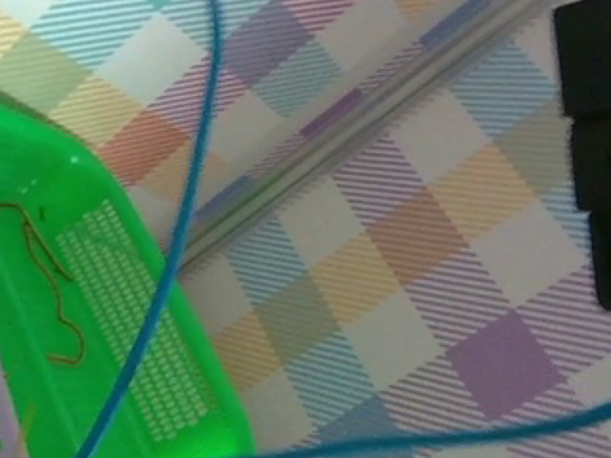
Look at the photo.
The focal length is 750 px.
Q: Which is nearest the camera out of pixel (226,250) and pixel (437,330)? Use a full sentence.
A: In this photo, of pixel (226,250) and pixel (437,330), the one closer to the camera is pixel (437,330).
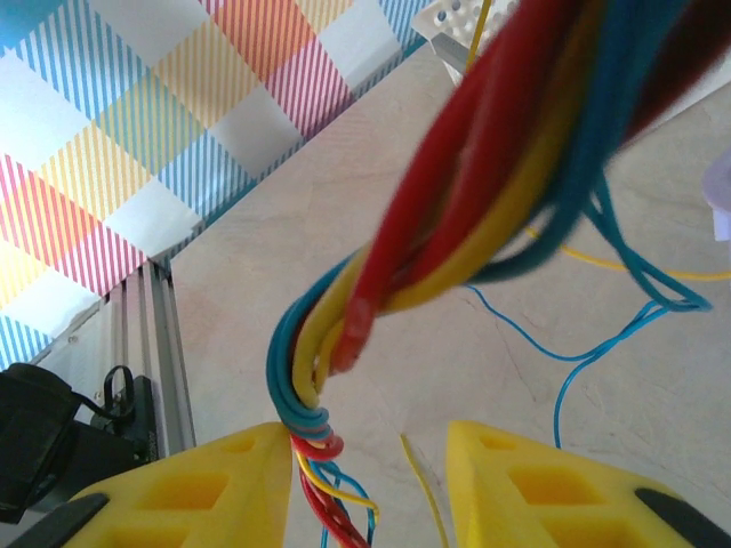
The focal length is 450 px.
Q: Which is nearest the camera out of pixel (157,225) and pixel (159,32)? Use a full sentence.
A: In this photo, of pixel (157,225) and pixel (159,32), the one closer to the camera is pixel (159,32).
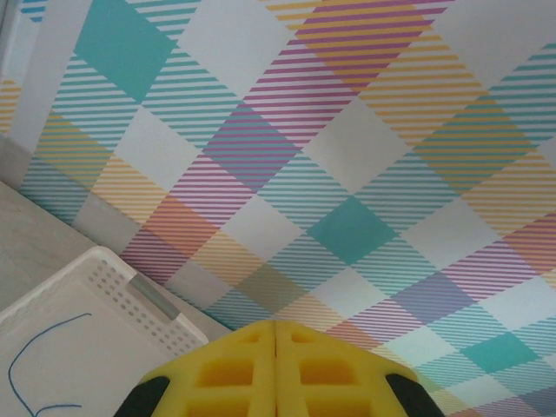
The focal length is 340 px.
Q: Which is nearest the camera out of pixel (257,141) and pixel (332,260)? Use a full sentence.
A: In this photo, of pixel (257,141) and pixel (332,260), the one closer to the camera is pixel (257,141).
